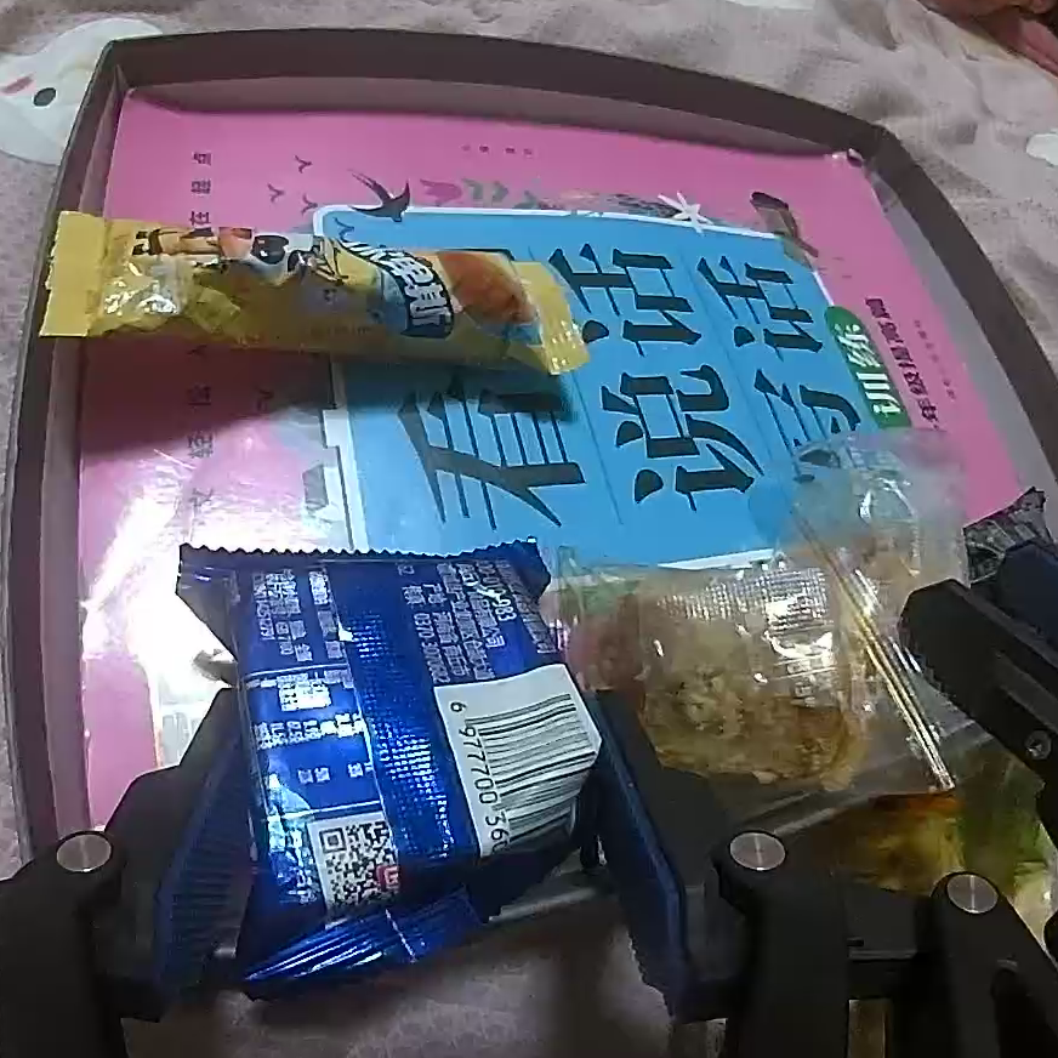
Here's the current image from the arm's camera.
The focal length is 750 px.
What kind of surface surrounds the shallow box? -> Soft, pale pinkish fabric
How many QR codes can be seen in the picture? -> One
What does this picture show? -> A gripper holds a shiny blue packet over a shallow dark box containing a pink and blue cover with Chinese text, a yellow packet and a clear-wrapped snack.
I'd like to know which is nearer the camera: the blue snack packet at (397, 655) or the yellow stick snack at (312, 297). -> blue snack packet
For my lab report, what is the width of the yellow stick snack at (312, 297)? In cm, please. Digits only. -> 2.4
